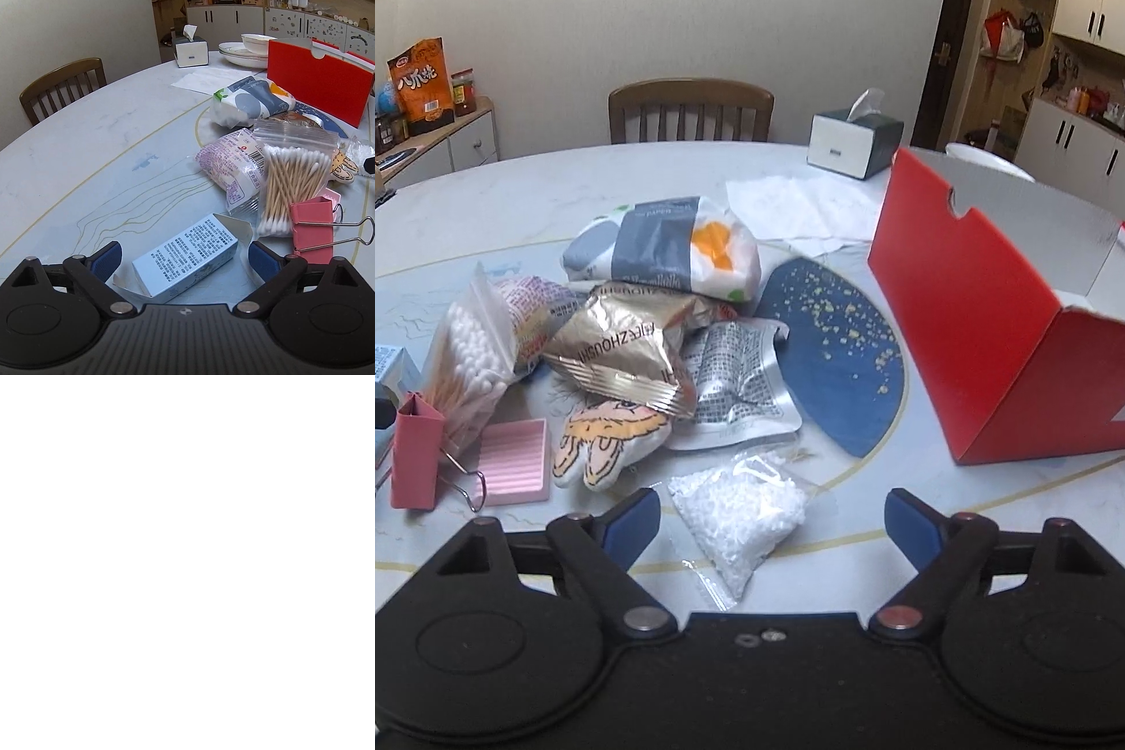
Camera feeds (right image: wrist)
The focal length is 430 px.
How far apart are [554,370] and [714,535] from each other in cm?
13.3

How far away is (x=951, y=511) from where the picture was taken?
19.2 centimetres

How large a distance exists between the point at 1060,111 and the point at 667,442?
8.551 ft

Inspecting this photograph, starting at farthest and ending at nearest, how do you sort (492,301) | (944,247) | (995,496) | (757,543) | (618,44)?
1. (618,44)
2. (944,247)
3. (995,496)
4. (492,301)
5. (757,543)

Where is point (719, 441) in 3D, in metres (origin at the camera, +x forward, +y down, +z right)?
(0.205, 0.032, -0.015)

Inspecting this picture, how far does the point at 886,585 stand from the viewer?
6.47 inches

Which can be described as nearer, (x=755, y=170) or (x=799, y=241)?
(x=799, y=241)

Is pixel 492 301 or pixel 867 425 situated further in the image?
pixel 867 425

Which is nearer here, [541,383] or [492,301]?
[492,301]

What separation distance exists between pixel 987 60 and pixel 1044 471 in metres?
3.181

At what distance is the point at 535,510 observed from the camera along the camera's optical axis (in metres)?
0.176

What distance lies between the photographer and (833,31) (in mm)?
911

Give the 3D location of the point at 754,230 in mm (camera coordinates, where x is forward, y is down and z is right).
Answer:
(372, -130, 3)

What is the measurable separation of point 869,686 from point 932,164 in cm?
34.0

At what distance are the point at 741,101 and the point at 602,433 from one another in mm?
1104

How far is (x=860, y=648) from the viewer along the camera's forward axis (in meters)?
0.048

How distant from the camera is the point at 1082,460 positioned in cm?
21.7

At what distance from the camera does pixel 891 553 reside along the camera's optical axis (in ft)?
0.576

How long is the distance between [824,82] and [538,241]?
3.556 ft

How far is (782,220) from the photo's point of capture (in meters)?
0.385

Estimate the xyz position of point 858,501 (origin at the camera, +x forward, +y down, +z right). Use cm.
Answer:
(19.4, 6.0, 5.1)

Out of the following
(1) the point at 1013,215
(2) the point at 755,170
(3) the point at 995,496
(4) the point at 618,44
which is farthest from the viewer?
(4) the point at 618,44

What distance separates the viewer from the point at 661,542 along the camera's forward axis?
173 mm
